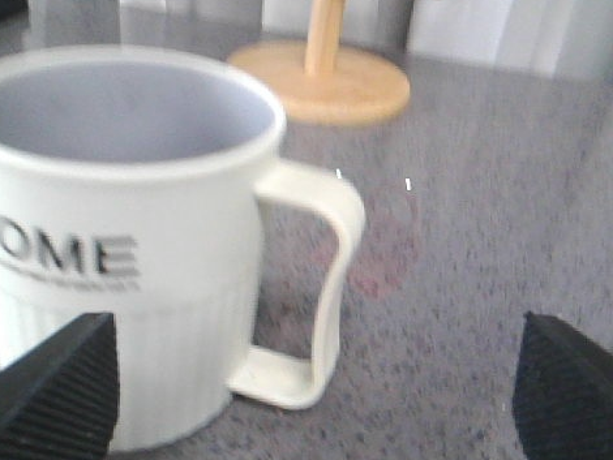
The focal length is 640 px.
[request] How far is the spot at pixel x=67, y=121 located from the spot at pixel x=508, y=362 (centimeters)? Use a full sentence.
[reply] distance from the spot at pixel x=67, y=121 to the spot at pixel x=508, y=362 is roughly 17.5 cm
[request] Is the separation between the spot at pixel x=508, y=362 and the camera under 50 cm?
[reply] Yes.
[request] Given the spot at pixel x=1, y=37 and the spot at pixel x=67, y=121, return the one farther from the camera. Use a full sentence.
[reply] Of the spot at pixel x=1, y=37 and the spot at pixel x=67, y=121, the more remote from the camera is the spot at pixel x=1, y=37.
